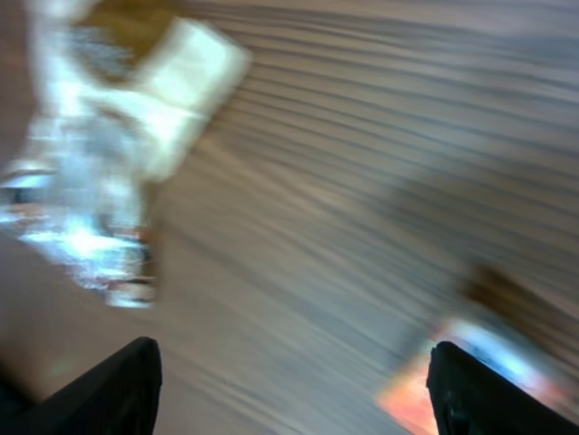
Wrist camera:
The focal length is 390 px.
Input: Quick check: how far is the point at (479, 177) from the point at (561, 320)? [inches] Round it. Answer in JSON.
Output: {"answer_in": 3}
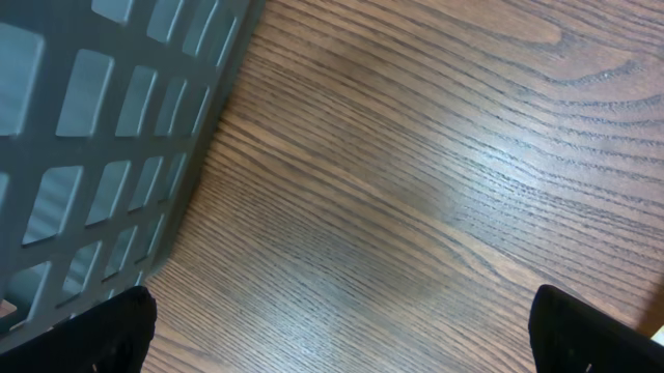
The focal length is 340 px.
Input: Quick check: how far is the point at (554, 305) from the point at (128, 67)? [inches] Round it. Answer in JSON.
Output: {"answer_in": 5}
